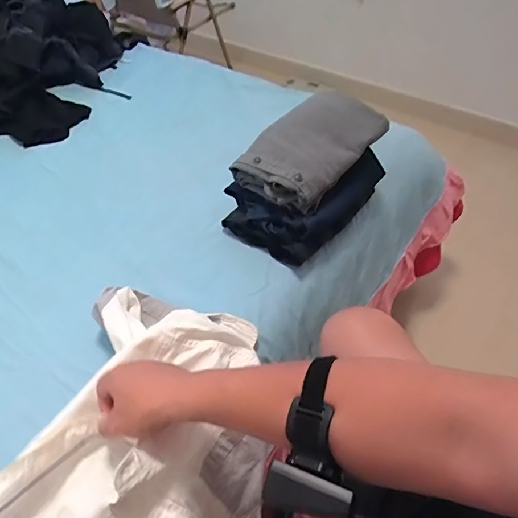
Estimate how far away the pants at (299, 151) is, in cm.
75.6
